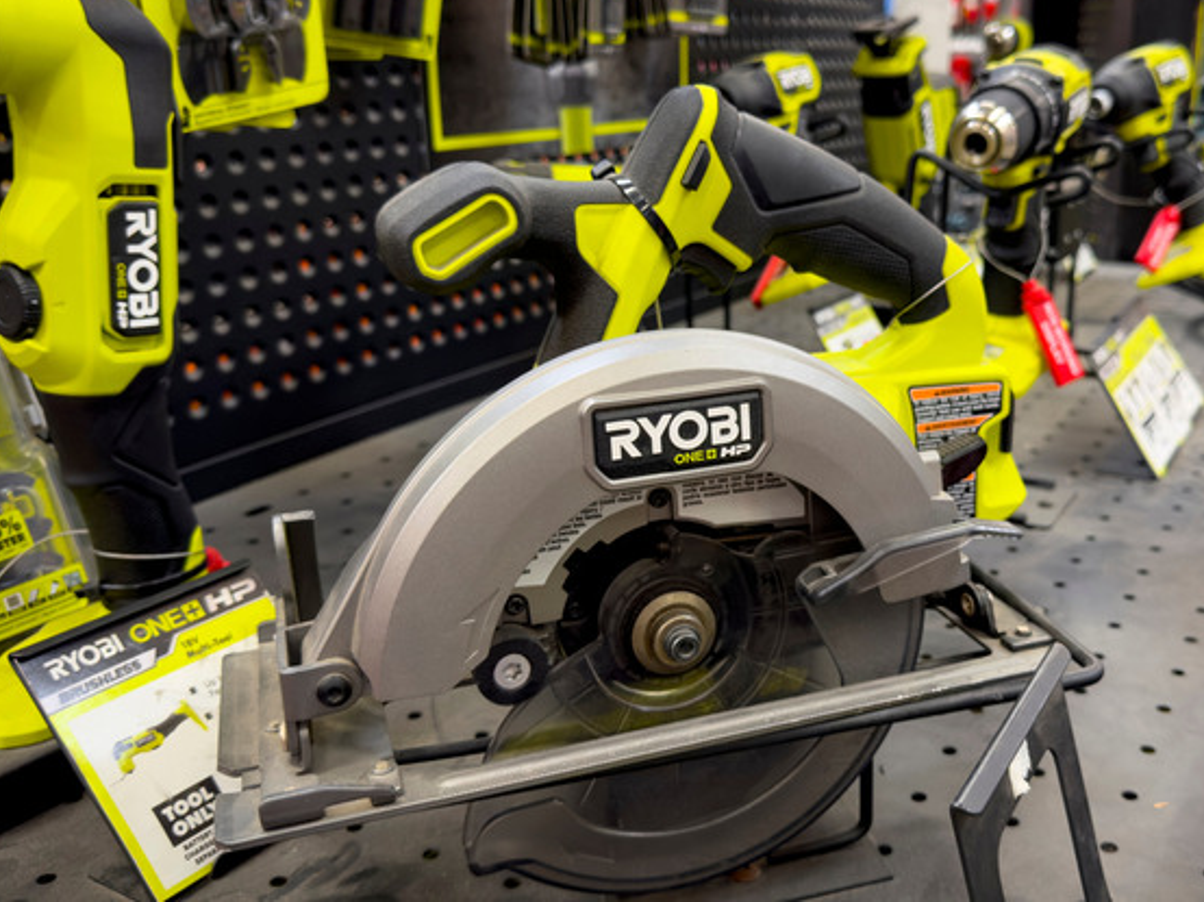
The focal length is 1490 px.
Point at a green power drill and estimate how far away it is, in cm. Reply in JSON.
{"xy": [900, 105], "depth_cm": 116.1}
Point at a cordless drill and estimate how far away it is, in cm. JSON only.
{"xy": [1020, 172], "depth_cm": 86.5}
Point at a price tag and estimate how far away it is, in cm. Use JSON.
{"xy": [1152, 392], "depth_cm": 91.1}
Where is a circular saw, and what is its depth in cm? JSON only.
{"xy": [626, 605], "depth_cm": 48.2}
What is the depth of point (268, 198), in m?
0.81
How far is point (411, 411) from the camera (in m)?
0.93
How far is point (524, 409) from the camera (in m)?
0.45
